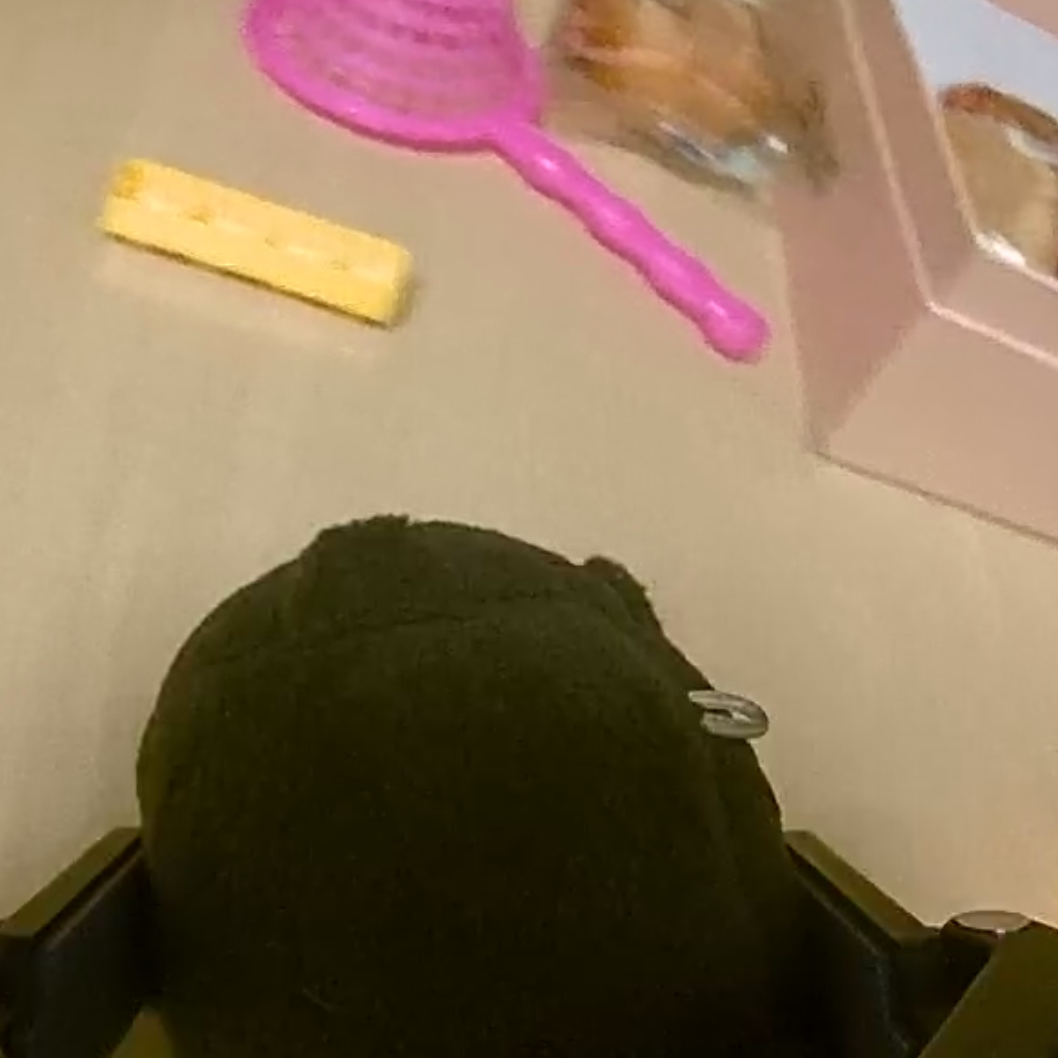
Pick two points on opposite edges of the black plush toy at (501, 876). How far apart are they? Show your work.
Physical size: about 5.7 cm
Endpoints: (158, 914), (781, 846)
Size in pixels = sqrt((781 - 158)^2 + (914 - 846)^2) = 627 px
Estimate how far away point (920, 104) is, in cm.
30.8
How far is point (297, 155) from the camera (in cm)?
31.3
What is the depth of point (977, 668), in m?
0.29
